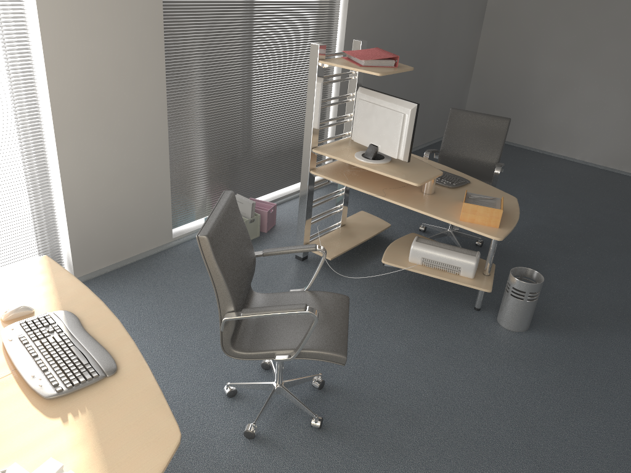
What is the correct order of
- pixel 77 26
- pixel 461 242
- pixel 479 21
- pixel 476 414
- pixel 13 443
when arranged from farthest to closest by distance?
pixel 479 21
pixel 461 242
pixel 77 26
pixel 476 414
pixel 13 443

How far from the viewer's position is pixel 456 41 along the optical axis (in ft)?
22.2

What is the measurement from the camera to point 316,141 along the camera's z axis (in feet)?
12.3

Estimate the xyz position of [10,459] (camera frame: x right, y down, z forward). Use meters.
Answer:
(-0.85, 0.62, 1.53)

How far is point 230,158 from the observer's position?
14.7ft

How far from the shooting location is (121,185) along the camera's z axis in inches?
144

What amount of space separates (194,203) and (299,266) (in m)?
1.01

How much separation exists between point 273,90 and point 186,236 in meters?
1.44

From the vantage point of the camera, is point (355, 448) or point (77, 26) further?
point (77, 26)

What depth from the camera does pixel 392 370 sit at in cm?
310

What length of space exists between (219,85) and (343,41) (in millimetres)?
1489

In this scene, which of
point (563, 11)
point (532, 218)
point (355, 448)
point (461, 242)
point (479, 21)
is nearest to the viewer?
point (355, 448)

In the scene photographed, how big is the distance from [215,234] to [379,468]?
130 centimetres

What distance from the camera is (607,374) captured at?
10.6 ft

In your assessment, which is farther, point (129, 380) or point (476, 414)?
point (476, 414)

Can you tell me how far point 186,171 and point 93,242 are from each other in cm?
89

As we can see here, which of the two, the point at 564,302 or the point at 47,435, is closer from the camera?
the point at 47,435

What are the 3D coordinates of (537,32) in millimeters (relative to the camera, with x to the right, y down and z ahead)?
(2769, -2545, 6830)

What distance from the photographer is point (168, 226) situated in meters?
4.11

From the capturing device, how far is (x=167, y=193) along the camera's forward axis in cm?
399

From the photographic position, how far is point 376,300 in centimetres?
374

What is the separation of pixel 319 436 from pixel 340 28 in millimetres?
3727

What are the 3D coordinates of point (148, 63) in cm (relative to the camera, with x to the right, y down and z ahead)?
(-107, -111, 350)
